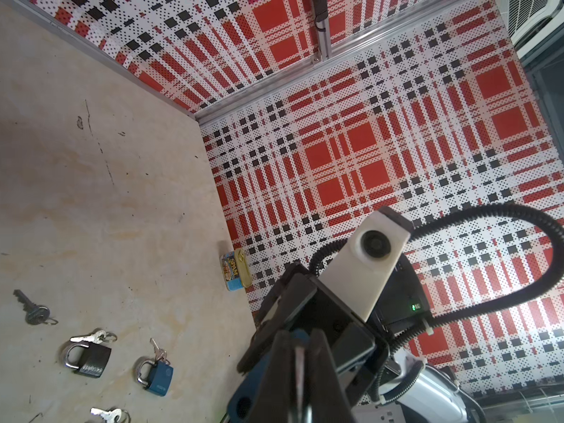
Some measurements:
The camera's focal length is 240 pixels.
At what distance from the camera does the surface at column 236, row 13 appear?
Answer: 535 mm.
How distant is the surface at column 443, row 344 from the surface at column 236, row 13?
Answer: 957 mm.
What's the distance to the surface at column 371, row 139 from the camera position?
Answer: 702 mm.
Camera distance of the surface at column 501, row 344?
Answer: 611 mm.
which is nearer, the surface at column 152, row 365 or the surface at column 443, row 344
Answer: The surface at column 152, row 365.
